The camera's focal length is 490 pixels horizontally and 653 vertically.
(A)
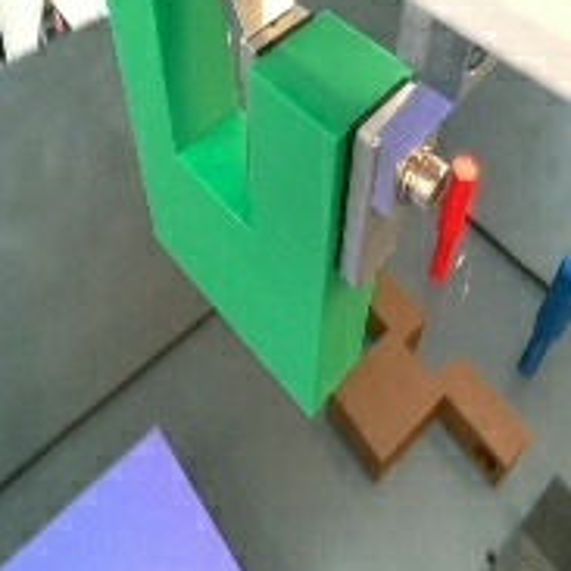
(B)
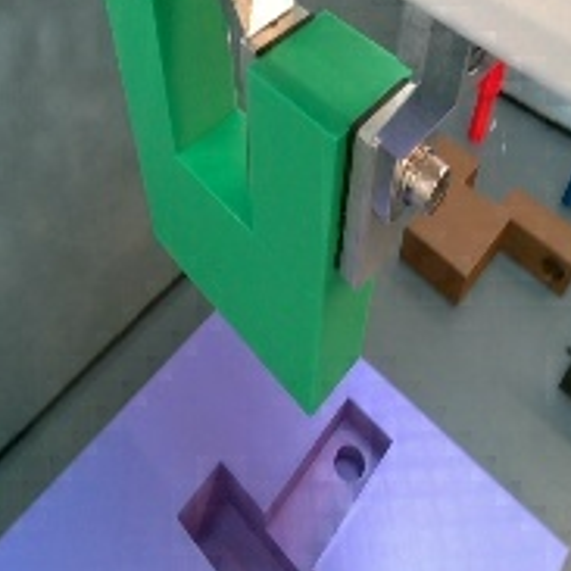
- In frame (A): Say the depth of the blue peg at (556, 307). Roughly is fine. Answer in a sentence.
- That's 14 in.
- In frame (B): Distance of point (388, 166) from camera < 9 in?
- yep
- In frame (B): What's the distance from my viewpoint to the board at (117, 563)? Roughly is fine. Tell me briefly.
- About 10 in from the camera.
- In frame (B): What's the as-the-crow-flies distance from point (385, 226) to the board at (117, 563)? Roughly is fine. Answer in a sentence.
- It's about 8 in.
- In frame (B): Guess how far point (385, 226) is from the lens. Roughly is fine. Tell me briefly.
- 5 in or so.
